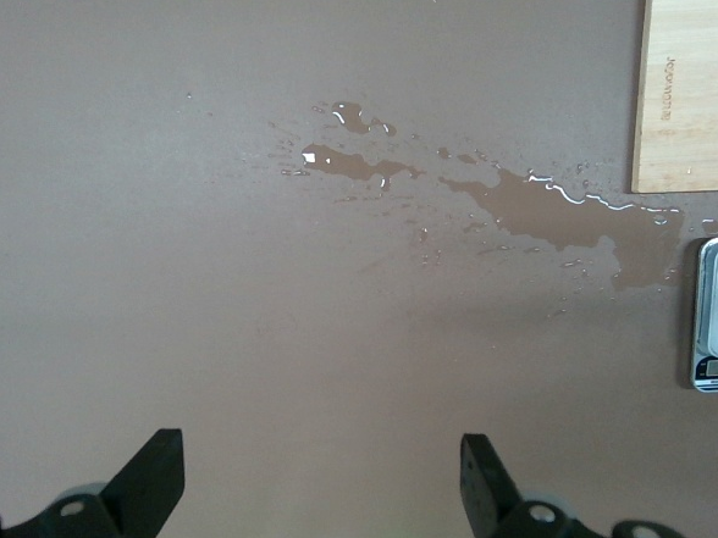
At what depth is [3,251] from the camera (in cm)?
61.6

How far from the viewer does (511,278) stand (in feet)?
2.019

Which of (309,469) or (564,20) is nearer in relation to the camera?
(564,20)

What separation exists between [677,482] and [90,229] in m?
0.874

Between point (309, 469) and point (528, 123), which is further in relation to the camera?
point (309, 469)

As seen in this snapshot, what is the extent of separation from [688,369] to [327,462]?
506 millimetres

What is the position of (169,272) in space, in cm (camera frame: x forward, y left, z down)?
(61.9, 25.0, 0.5)

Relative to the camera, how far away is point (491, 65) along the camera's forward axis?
1.877ft

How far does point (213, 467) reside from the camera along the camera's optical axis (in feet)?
2.181

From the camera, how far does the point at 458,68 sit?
0.573 meters

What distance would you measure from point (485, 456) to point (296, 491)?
0.613 metres

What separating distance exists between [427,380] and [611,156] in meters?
0.366

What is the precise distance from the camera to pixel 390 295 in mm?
621

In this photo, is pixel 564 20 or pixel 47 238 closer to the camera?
pixel 564 20

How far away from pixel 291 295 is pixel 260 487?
288 mm

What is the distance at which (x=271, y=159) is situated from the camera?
0.594m

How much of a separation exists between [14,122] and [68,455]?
0.460 metres

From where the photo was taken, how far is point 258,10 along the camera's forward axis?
565 millimetres

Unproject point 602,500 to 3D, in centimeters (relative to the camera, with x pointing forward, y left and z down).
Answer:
(66.6, -34.8, 33.2)

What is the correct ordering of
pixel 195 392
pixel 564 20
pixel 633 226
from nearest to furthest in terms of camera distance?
1. pixel 564 20
2. pixel 633 226
3. pixel 195 392

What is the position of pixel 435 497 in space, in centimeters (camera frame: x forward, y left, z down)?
(66.8, -10.9, 32.7)

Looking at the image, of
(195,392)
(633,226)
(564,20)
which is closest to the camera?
(564,20)

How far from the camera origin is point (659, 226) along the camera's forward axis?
0.602m
